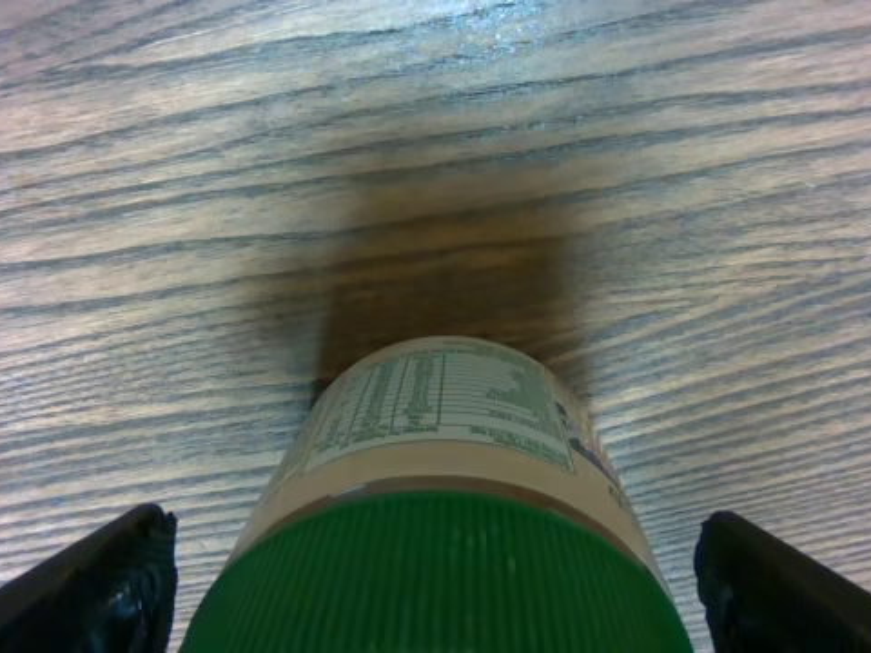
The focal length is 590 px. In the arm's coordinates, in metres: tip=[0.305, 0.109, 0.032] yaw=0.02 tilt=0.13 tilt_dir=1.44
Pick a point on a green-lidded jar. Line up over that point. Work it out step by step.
Green-lidded jar: at (443, 445)
Where the gripper would land: (448, 425)
Offset right in the image ≈ -0.002 m
Offset up in the image ≈ 0.023 m, after correcting for the viewing angle (in raw pixels, the point is below the landing spot)
Image right, in the arm's axes = (cos(yaw), sin(yaw)) = (cos(0.02), sin(0.02)) = (1.000, 0.020)
Image up, in the arm's axes = (-sin(yaw), cos(yaw)) = (-0.020, 1.000)
Move = offset right * image right + offset up * image up = -0.002 * (1.000, 0.020) + 0.023 * (-0.020, 1.000) = (-0.002, 0.023) m
Goal = tip + move = (0.305, 0.109) + (-0.002, 0.023) = (0.303, 0.132) m
Length of the move = sqrt((-0.002)^2 + 0.023^2) = 0.023 m
Lined up before moving (within 0.02 m)? 0.023 >= 0.02, so no
